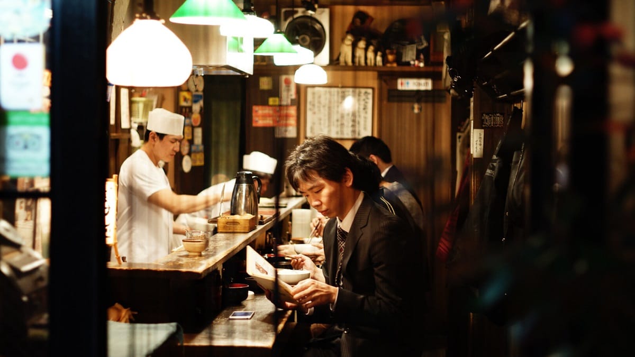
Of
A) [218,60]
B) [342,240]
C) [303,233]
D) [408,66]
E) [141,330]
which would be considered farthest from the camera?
[408,66]

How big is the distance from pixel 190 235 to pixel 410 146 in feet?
13.4

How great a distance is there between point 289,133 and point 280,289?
467 cm

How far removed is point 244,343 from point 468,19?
2.57 metres

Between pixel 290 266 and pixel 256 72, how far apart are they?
3.67m

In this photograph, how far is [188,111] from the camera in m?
7.11

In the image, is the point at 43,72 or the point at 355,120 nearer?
the point at 43,72

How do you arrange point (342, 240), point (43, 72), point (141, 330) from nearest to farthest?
point (43, 72) → point (141, 330) → point (342, 240)

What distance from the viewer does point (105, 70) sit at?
171 cm

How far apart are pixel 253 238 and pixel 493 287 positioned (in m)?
3.35

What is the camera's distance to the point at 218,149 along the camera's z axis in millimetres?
7008

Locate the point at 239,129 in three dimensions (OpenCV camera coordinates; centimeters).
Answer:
(-90, -56, 709)

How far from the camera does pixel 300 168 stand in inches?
113

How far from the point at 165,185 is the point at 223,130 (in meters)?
2.45

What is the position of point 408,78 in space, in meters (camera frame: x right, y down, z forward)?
(1.05, -1.16, 7.17)

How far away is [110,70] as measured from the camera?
10.1 feet

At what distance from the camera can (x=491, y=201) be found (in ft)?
10.6

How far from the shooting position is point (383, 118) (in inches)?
283

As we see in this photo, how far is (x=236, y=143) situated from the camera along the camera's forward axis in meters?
7.04

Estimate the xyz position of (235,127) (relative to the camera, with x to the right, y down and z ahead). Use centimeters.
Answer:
(-94, -58, 708)

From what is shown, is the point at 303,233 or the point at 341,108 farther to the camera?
the point at 341,108

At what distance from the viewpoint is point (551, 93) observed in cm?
116

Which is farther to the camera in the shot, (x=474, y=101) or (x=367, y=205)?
(x=474, y=101)
